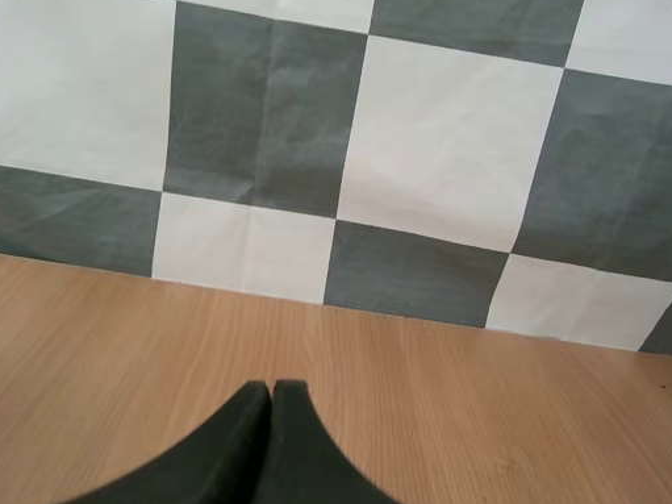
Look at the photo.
What distance is there between the table at column 539, row 440 and the spot at column 509, row 100? Report lengths in inches. Number only.
=> 10.3
So how far away from us is the table at column 539, row 440 in this picture? Report lengths in inches. Number only.
=> 14.1
Guess how far the spot at column 324, row 169 is from the lens. Report lengths in inches. Number only.
=> 17.5
What distance separates the spot at column 197, row 173 from the camera? Report lengths in inches. Number only.
=> 17.6
Please compute the straight-line distance between the spot at column 37, row 455 and the spot at column 197, row 173. Report lengths in inches. Number only.
=> 10.1
How much greater is the camera distance to the spot at column 246, row 198 than to the spot at column 37, row 455? Report lengths in inches. Number only.
=> 7.3
